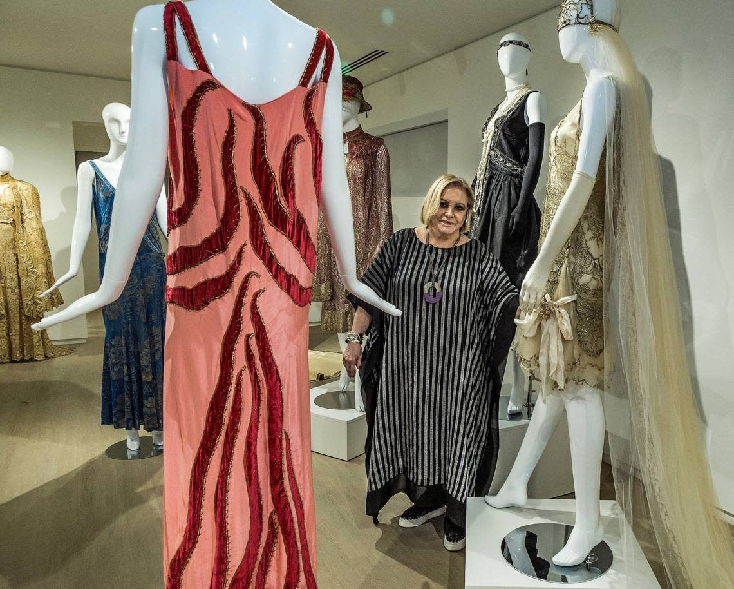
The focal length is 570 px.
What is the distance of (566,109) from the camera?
363 cm

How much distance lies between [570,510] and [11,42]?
5.80 m

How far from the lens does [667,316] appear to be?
5.72 ft

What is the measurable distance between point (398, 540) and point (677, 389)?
4.18 ft

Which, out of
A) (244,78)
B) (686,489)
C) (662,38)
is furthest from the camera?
(662,38)

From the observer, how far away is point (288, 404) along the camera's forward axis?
1.30 meters

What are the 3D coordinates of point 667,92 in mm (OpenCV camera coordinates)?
(1432, -963, 2711)

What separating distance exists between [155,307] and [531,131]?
2.11m

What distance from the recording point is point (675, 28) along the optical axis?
2.67 m

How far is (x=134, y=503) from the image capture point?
2.69 m

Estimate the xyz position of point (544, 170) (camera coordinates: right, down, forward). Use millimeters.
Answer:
(1205, -842, 3861)

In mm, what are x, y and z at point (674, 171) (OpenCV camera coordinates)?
(1469, -589, 2717)

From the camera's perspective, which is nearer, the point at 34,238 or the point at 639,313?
the point at 639,313

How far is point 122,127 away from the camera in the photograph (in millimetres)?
2930

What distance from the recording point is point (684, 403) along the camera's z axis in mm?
1743

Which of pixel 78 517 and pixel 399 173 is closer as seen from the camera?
pixel 78 517

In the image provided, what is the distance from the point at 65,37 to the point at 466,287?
461 centimetres

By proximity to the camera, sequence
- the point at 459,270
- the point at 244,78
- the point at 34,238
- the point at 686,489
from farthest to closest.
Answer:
the point at 34,238, the point at 459,270, the point at 686,489, the point at 244,78

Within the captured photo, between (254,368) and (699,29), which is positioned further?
(699,29)

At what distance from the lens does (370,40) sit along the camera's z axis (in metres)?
4.75

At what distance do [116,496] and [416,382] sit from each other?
1.63 metres

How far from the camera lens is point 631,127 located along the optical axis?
1720 mm

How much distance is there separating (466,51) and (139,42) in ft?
13.2
